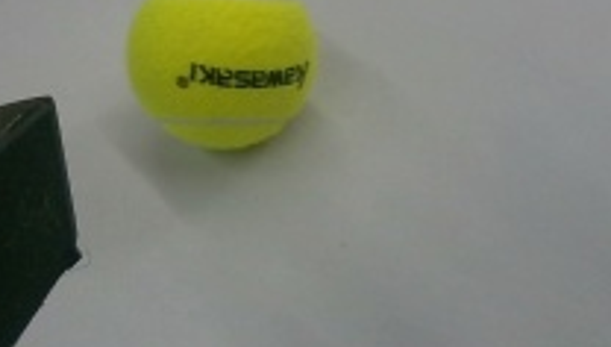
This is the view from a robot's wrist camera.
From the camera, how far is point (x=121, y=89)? 27.0 centimetres.
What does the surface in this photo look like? It is a plain, pale grey or whitish surface.
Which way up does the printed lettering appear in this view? The lettering appears upside down.
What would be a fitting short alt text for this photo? Yellow Kawasaki tennis ball
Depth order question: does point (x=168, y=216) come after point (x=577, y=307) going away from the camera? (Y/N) Y.
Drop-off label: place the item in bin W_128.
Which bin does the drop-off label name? W_128
